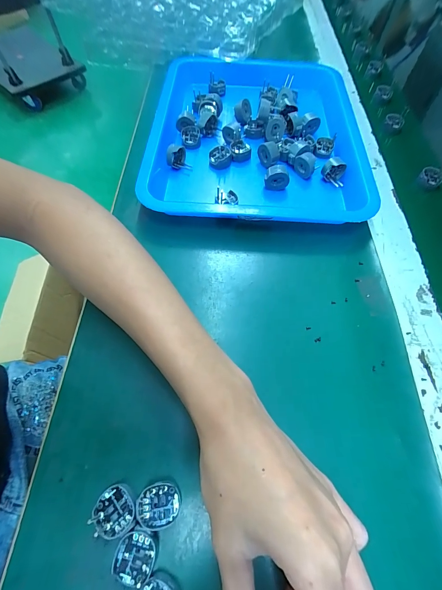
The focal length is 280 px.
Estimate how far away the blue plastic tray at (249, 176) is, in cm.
38.0
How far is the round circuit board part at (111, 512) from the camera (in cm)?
18.6
